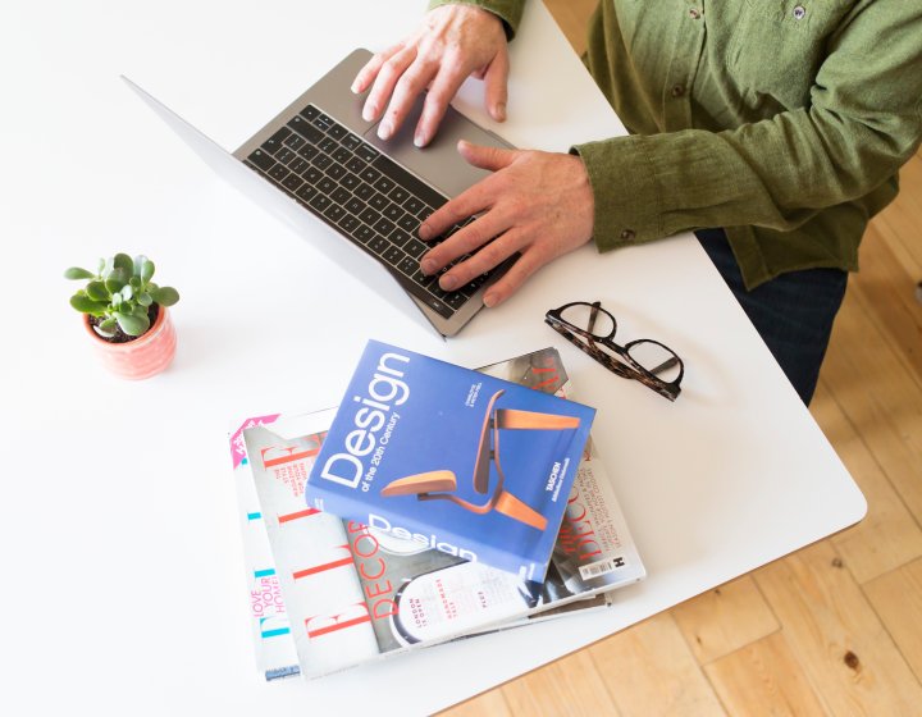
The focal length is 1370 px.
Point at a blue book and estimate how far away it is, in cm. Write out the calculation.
Pixel: (451, 459)
Opposite edges: (331, 428), (569, 492)
Apparent size = sqrt((569 - 331)^2 + (492 - 428)^2) = 246 px
True size ≈ 20.2 cm
Depth = focal length * true size / apparent size = 1370 * 20.2 / 246 = 112.5 cm
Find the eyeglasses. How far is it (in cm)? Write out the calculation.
Pixel: (615, 355)
Opposite edges: (551, 310), (680, 383)
Apparent size = sqrt((680 - 551)^2 + (383 - 310)^2) = 148 px
True size ≈ 13.4 cm
Depth = focal length * true size / apparent size = 1370 * 13.4 / 148 = 124.0 cm
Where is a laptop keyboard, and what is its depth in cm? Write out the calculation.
Pixel: (360, 199)
Opposite edges: (281, 129), (470, 296)
Apparent size = sqrt((470 - 281)^2 + (296 - 129)^2) = 252 px
True size ≈ 24.1 cm
Depth = focal length * true size / apparent size = 1370 * 24.1 / 252 = 131.0 cm
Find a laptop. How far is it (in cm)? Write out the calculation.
Pixel: (357, 187)
Opposite edges: (127, 80), (496, 275)
Apparent size = sqrt((496 - 127)^2 + (275 - 80)^2) = 417 px
True size ≈ 39.9 cm
Depth = focal length * true size / apparent size = 1370 * 39.9 / 417 = 131.1 cm
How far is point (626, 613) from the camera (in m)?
1.142
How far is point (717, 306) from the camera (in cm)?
127.1
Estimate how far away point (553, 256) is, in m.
1.286
